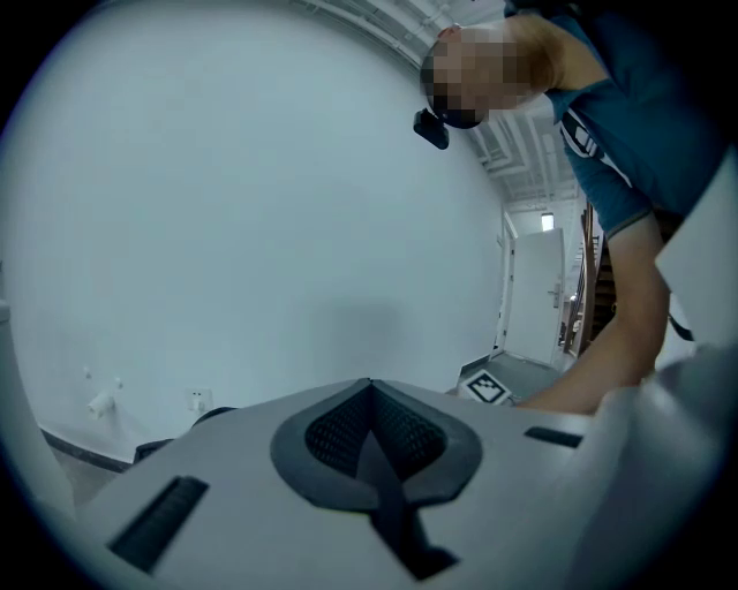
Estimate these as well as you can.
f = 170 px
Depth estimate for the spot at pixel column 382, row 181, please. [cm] Approximately 71.4 cm.
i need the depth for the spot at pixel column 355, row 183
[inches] Approximately 25.1 in.
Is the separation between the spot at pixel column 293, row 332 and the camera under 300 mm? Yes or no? no
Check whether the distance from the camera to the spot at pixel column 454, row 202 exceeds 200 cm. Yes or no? no
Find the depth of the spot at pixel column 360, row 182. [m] Roughly 0.649 m.
